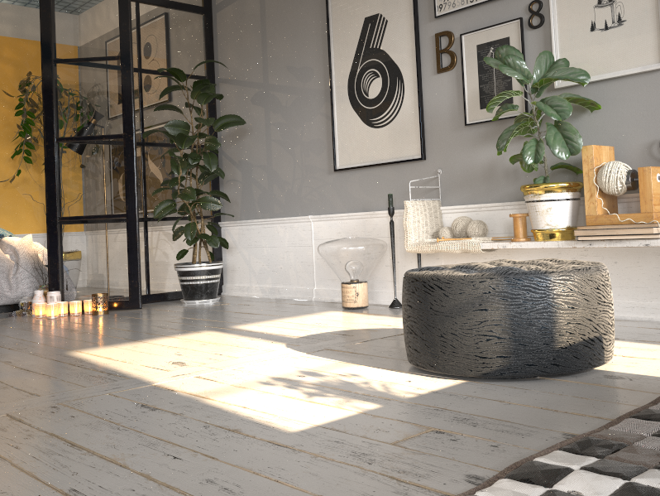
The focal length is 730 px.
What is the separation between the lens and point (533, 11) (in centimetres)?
374

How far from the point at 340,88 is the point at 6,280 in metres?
2.73

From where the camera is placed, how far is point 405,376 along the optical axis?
2469 mm

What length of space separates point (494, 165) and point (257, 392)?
2200mm

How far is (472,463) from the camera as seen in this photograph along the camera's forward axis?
156 cm

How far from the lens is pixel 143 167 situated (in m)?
5.65

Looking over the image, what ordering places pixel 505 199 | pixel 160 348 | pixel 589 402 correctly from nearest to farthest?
pixel 589 402, pixel 160 348, pixel 505 199

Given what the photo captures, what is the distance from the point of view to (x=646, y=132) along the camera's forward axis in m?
3.35

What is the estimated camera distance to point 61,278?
521 cm

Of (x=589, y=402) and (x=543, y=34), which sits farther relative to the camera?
(x=543, y=34)

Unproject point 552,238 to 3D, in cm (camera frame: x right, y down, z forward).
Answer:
(106, -4, 345)

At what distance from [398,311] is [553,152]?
1.40 metres

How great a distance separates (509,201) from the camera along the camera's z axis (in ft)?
13.0

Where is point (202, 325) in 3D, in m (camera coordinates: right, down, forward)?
(-0.70, 0.43, 4.13)

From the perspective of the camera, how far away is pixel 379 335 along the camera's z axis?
3381 millimetres

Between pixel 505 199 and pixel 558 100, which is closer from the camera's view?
pixel 558 100

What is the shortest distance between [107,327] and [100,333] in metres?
0.24

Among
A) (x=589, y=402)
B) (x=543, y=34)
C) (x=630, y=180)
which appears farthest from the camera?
(x=543, y=34)

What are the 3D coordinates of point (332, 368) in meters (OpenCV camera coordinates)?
(0.01, 0.43, 2.67)

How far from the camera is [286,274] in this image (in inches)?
215

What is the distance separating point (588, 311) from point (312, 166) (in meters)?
3.14

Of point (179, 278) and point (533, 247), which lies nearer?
point (533, 247)

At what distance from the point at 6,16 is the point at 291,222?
434 centimetres
